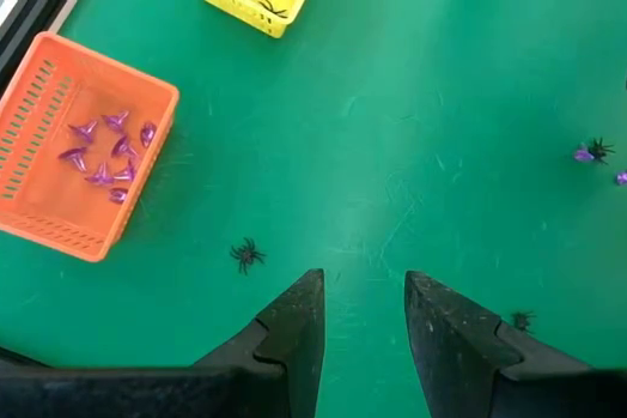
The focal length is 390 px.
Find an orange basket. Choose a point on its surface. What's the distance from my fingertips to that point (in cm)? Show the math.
Where the fingertips would meet: at (367, 287), depth ≈ 11.0 cm
Orange basket: at (59, 144), depth ≈ 34.0 cm
Forward = object depth - fingertip depth = 34.0 - 11.0 = 23.0 cm
Right of the fingertips ≈ -25.1 cm
Down from the fingertips ≈ -8.6 cm
Distance = sqrt(forward^2 + right^2 + down^2) = sqrt(23.0^2 + (-25.1)^2 + (-8.6)^2) = 35.1 cm
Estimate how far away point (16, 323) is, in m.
0.328
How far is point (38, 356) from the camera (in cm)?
33.0
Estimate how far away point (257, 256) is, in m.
0.373
